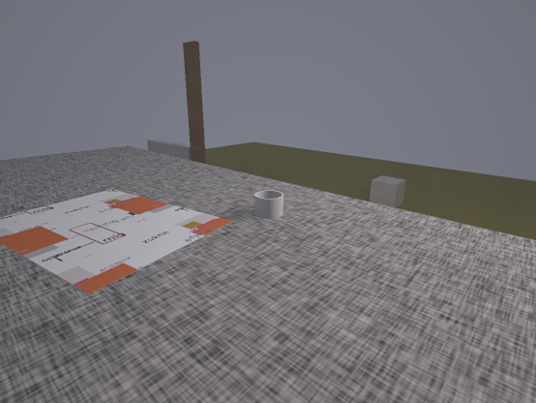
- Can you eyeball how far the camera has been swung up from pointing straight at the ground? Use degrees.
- About 71 degrees.
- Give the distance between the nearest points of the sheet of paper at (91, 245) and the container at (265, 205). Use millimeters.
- About 38 millimetres.
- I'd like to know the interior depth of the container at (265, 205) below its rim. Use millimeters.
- About 24 millimetres.
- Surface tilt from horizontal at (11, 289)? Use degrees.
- About 0 degrees.
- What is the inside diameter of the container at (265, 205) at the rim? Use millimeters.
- About 40 millimetres.
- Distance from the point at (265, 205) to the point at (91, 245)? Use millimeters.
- About 228 millimetres.
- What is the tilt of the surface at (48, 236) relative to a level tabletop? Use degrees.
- About 0 degrees.
